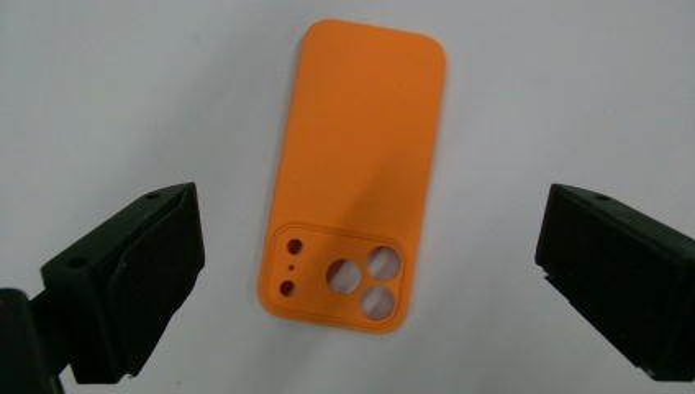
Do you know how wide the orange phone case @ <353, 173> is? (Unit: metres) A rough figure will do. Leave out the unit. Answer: 0.07
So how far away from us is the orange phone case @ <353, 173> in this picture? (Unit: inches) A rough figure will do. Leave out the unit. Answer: 7
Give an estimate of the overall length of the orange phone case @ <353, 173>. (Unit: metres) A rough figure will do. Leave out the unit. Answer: 0.15
